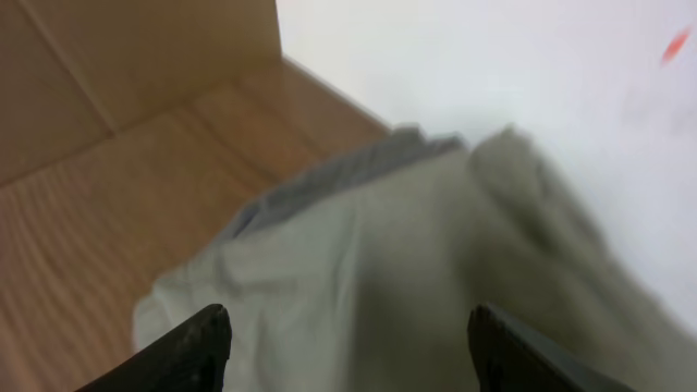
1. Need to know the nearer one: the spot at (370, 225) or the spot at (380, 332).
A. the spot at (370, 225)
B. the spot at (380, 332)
B
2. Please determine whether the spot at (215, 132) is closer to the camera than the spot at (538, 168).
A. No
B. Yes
A
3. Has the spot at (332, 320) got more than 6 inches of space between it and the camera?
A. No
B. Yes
B
